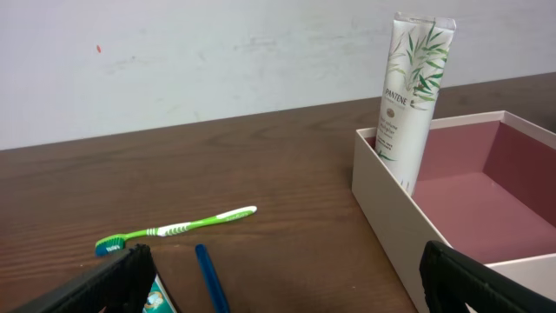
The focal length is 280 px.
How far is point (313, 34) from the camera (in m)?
0.553
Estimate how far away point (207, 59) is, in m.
0.543
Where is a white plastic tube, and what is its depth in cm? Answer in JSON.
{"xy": [421, 33], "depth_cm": 22.8}
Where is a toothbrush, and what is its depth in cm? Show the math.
Location: (110, 243)
Opposite edges: (95, 248), (252, 206)
Apparent span = sqrt((252 - 95)**2 + (248 - 206)**2) = 163 px
Physical span ~ 18.1 cm
Depth = focal length * physical span / apparent span = 280 * 18.1 / 163 = 31.1 cm
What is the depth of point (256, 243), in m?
0.313
